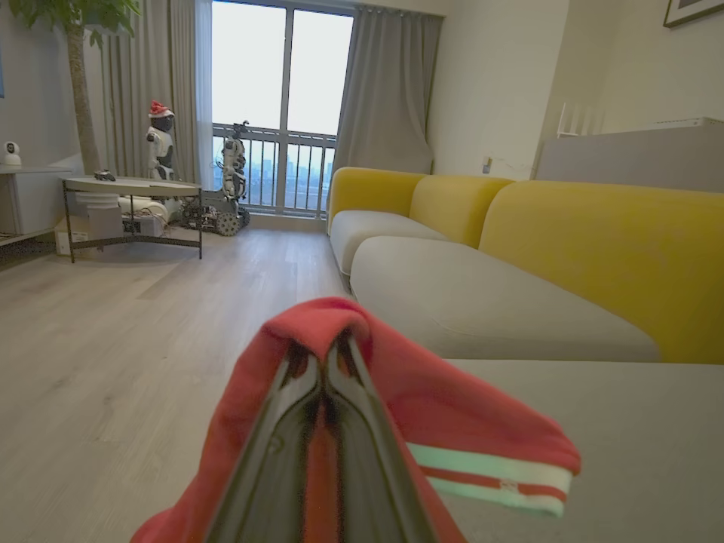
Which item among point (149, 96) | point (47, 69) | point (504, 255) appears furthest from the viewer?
point (149, 96)

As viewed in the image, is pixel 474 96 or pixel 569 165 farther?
pixel 474 96

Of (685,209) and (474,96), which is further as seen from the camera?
(474,96)

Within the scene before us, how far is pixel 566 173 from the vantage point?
1.766m

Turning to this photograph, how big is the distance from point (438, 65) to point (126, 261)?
3.099 m

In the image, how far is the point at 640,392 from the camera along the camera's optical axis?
574 mm

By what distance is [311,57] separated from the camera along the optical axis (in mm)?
3538

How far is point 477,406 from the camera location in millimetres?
129

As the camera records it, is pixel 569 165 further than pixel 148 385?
Yes

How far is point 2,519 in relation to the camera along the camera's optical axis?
0.576 metres

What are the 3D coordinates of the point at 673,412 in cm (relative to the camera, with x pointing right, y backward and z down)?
(40.3, -52.2, 18.4)

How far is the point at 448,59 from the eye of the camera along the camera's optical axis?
129.27 inches

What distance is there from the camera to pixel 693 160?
1206 mm

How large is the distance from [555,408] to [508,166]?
201.4 centimetres

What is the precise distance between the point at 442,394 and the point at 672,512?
373mm

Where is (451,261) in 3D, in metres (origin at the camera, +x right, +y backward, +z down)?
(0.305, -1.338, -0.033)

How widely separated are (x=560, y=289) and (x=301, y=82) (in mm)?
3308

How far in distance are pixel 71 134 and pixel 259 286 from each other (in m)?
2.041

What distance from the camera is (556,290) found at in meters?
1.119

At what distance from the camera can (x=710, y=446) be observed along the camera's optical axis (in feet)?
1.496

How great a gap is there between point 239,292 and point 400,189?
1.593 metres

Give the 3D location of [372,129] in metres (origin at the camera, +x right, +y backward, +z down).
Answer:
(0.091, -3.542, -1.326)

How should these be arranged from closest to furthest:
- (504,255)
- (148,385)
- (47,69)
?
(148,385)
(504,255)
(47,69)
